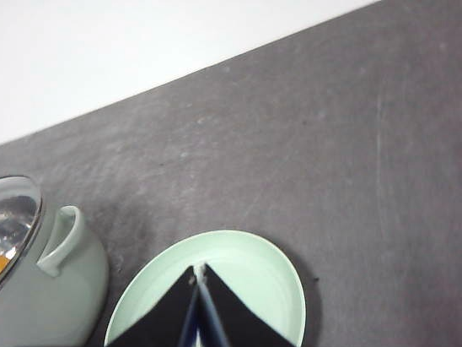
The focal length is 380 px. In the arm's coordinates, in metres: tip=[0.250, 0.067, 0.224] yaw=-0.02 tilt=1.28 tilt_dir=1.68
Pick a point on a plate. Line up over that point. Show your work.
Plate: pixel (260, 269)
Spot straight below the gripper: below the image
Gap right in the image ≈ -0.011 m
Gap up in the image ≈ 0.159 m
Image right, in the arm's axes = (cos(yaw), sin(yaw)) = (cos(-0.02), sin(-0.02)) = (1.000, -0.020)
Image up, in the arm's axes = (-sin(yaw), cos(yaw)) = (0.020, 1.000)
Move = gap right · image right + gap up · image up = -0.011 · (1.000, -0.020) + 0.159 · (0.020, 1.000) = (-0.008, 0.159) m
New position = tip + move = (0.250, 0.067) + (-0.008, 0.159) = (0.242, 0.226) m
Distance to move = √((-0.008)² + 0.159²) = 0.159 m
Lined up before moving (within 0.02 m)? 0.159 ≥ 0.02, so no
